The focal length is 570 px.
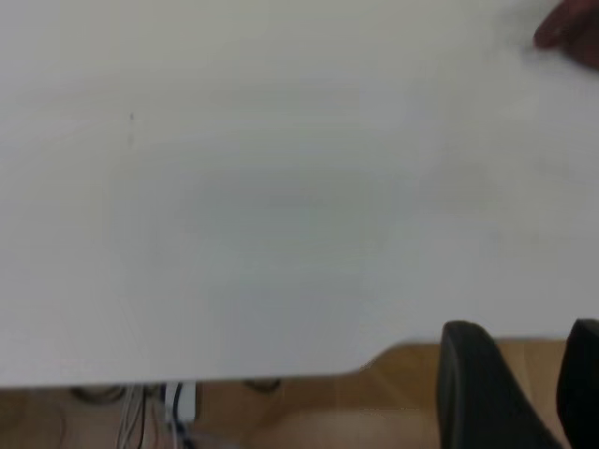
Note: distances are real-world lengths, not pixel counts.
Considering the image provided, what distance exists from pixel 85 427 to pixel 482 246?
1.000m

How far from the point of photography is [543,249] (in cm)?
49.5

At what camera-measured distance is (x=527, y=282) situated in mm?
485

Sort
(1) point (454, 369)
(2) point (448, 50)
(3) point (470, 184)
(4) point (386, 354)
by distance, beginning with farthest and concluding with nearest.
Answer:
(2) point (448, 50) → (3) point (470, 184) → (4) point (386, 354) → (1) point (454, 369)

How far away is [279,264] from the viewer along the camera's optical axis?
49.0cm

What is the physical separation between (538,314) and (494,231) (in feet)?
0.255

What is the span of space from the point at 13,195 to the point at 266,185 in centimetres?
22.2

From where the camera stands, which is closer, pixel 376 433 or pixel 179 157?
pixel 179 157

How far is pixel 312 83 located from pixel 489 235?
0.216 m

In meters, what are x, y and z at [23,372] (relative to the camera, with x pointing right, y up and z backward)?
(-0.224, -0.113, -0.461)

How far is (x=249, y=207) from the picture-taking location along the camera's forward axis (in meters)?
0.507

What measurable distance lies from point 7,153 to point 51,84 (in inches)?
3.06

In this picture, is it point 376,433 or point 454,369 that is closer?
point 454,369

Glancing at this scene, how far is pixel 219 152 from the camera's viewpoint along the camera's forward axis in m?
0.523

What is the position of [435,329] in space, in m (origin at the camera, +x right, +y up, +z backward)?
(0.107, -0.081, -0.473)

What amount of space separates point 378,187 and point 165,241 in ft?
0.635

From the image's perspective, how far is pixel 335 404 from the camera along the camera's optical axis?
3.823ft

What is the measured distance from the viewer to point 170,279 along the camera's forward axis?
486 millimetres

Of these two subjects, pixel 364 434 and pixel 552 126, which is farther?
pixel 364 434

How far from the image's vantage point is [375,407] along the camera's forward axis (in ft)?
3.816

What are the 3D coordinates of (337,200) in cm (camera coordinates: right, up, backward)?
(2.8, 2.7, -50.9)

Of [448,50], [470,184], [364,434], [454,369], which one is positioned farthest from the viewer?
[364,434]

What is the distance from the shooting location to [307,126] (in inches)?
20.97
